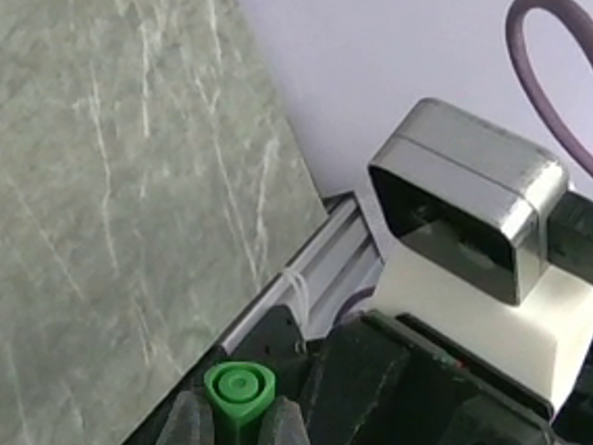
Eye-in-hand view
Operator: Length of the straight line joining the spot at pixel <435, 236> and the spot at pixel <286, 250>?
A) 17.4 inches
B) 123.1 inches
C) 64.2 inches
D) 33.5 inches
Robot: A)
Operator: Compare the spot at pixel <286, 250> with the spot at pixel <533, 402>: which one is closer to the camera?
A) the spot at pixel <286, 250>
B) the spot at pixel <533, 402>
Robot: B)
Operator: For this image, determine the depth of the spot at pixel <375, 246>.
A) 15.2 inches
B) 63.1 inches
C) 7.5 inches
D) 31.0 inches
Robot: D)
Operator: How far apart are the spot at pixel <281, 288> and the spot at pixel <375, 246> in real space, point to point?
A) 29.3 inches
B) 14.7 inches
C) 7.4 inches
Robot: C)
